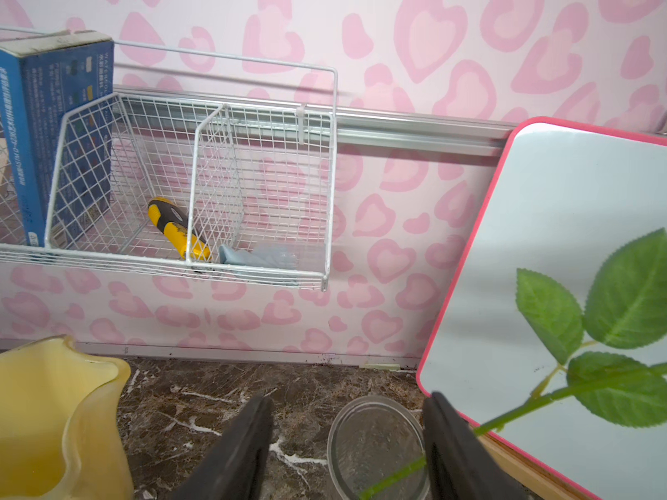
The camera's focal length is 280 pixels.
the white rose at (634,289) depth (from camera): 13.5 cm
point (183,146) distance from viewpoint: 35.5 cm
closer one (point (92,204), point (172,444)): Point (92,204)
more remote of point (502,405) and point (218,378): Point (218,378)
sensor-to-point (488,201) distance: 31.4 cm
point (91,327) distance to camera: 52.6 cm
